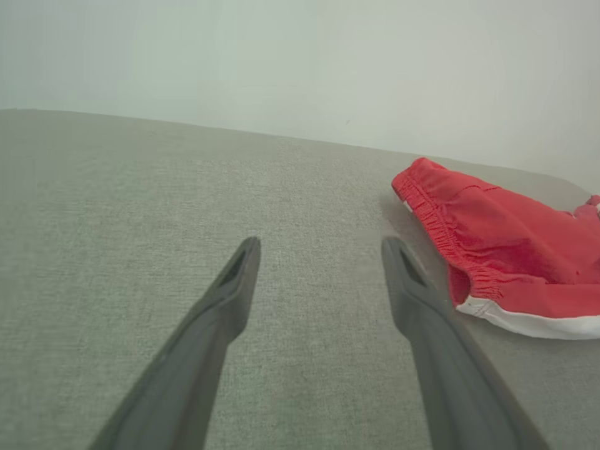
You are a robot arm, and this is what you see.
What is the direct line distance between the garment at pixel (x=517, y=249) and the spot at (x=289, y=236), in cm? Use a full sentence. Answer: The distance from the garment at pixel (x=517, y=249) to the spot at (x=289, y=236) is 17.2 centimetres.
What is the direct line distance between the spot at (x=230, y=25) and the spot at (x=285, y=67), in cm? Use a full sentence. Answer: The distance from the spot at (x=230, y=25) to the spot at (x=285, y=67) is 10.9 centimetres.
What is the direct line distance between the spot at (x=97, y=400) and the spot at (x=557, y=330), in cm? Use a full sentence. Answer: The distance from the spot at (x=97, y=400) to the spot at (x=557, y=330) is 27.5 centimetres.
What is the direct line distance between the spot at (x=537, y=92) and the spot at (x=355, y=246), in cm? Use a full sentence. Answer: The distance from the spot at (x=537, y=92) to the spot at (x=355, y=246) is 70.3 centimetres.
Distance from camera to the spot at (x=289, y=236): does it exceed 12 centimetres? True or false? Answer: true
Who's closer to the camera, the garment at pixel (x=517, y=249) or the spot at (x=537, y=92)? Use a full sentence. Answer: Between the garment at pixel (x=517, y=249) and the spot at (x=537, y=92), the one closer to the camera is the garment at pixel (x=517, y=249).
